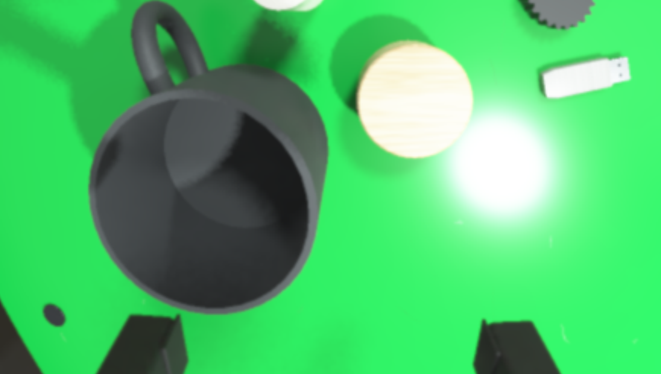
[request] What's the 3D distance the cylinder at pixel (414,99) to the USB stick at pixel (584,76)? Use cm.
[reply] about 9.4 cm
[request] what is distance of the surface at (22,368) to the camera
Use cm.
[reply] about 61.6 cm
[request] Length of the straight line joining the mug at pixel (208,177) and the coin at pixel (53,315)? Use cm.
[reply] about 15.8 cm
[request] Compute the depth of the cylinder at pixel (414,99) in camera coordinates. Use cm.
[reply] about 21.0 cm
